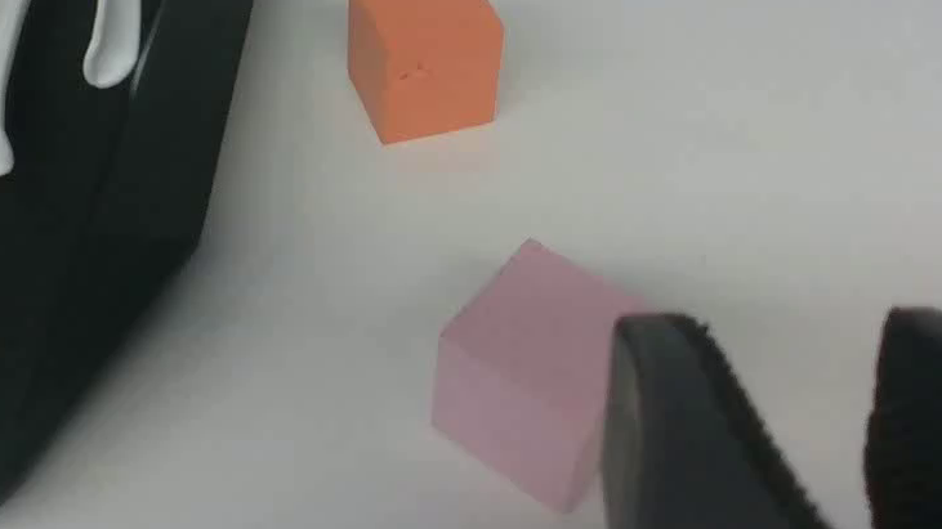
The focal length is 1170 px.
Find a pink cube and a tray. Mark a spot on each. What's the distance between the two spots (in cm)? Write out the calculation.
Pink cube: pixel (518, 371), depth ~ 23.1 cm
Tray: pixel (164, 62), depth ~ 32.0 cm
Offset in the image plane ~ 10.5 cm
Depth offset = 32.0 - 23.1 = 8.9 cm
Straight-line distance = sqrt(offset in the image plane**2 + depth offset**2) = sqrt(10.5**2 + 8.9**2) = 13.8 cm
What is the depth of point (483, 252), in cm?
29.8
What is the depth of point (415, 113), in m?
0.32
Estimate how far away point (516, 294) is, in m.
0.24
